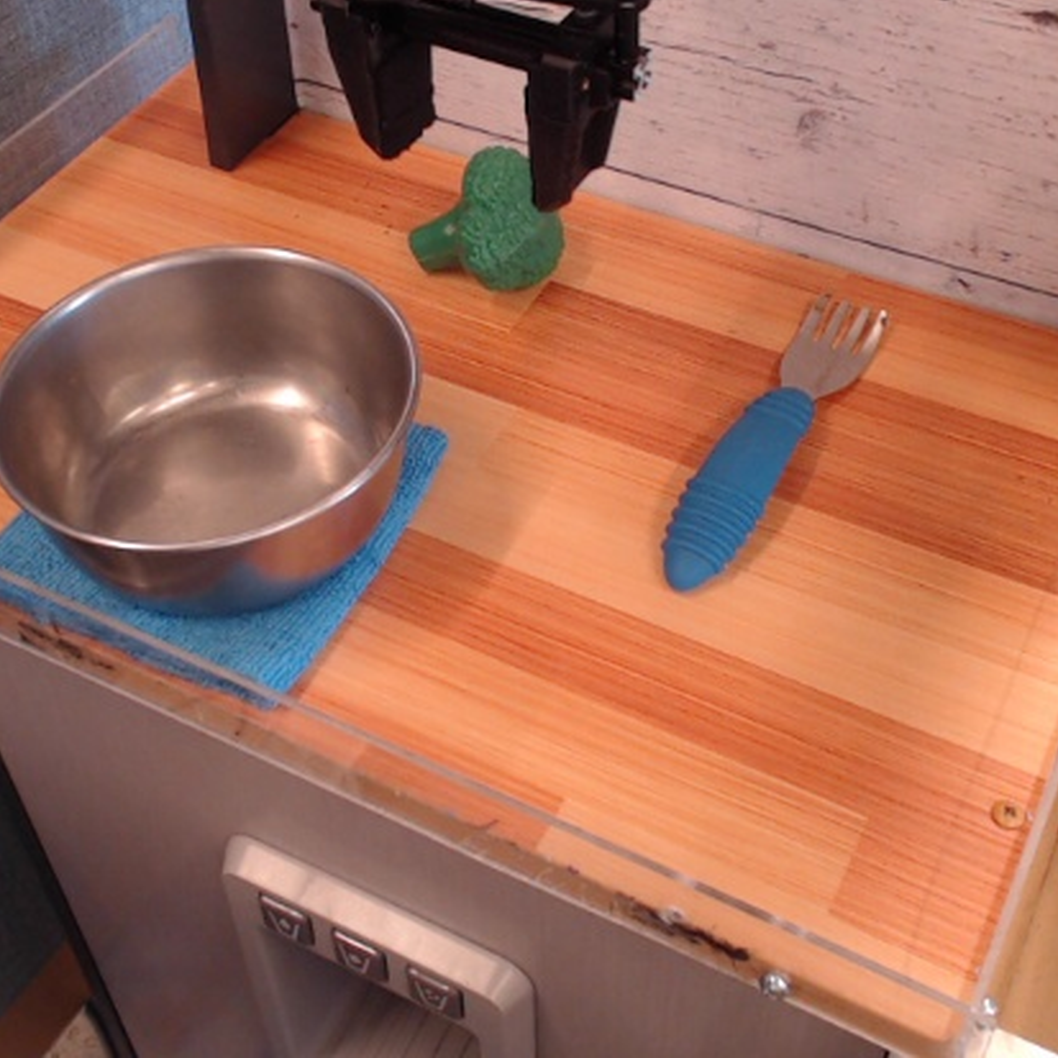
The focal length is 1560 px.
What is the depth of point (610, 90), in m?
0.394
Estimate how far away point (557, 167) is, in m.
0.409
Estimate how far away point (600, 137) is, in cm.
42.6
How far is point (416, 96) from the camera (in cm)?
44.9
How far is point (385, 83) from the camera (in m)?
0.432
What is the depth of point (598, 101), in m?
0.402
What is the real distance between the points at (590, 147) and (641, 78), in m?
0.038
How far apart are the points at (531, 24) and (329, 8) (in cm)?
5.6
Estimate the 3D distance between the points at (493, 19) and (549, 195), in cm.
4.8
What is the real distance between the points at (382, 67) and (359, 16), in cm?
2.1
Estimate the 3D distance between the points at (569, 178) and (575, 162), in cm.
0.5
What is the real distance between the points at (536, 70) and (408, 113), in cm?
6.9
